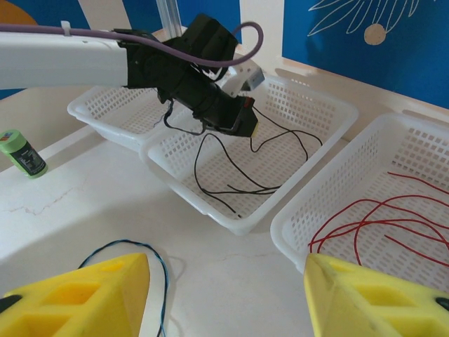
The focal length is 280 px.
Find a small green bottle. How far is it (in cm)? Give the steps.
Position in the image: (15, 145)
Edges: (12, 161), (30, 146)
Size in the image = √((30 - 12)² + (161 - 146)²) = 23 px
Real size ≈ 4.8 cm
Distance from the camera = focal length · real size / size in the image = 280 · 4.8 / 23 = 58.4 cm
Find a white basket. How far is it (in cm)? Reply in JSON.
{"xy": [401, 144], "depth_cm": 49.0}
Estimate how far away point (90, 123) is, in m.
0.575
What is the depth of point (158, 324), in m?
0.390
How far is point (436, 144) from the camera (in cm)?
45.2
